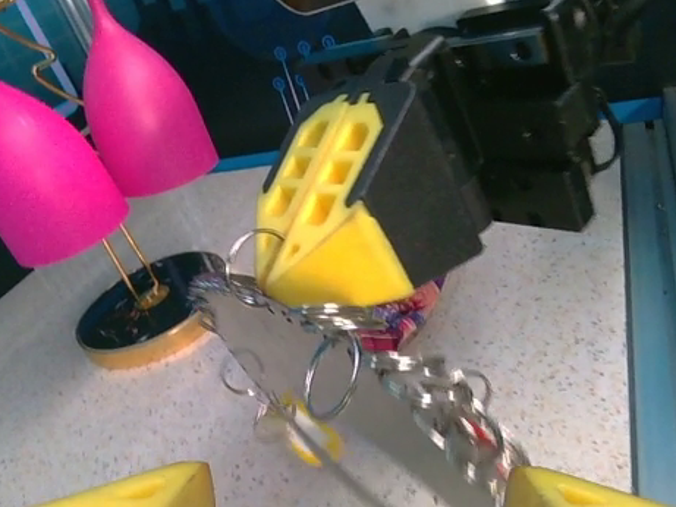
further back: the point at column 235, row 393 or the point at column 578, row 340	the point at column 235, row 393
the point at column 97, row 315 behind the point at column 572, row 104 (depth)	395 mm
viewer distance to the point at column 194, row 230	704 mm
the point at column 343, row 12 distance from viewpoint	725 mm
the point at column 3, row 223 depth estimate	363 mm
